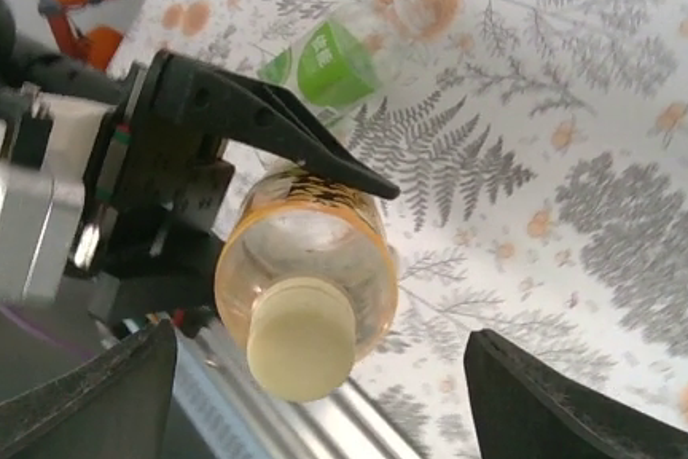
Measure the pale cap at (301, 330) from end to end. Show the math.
True size: about 3.5 cm
Opposite edges: (301, 276), (301, 402)
Apparent size = 402 - 276 = 126 px
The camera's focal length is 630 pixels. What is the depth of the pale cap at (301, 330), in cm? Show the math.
Depth = focal length * true size / apparent size = 630 * 3.5 / 126 = 17.5 cm
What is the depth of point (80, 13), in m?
0.742
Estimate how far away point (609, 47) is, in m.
0.394
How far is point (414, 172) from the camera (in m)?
0.459
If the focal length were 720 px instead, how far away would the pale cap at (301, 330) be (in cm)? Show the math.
Depth = focal length * true size / apparent size = 720 * 3.5 / 126 = 20.0 cm
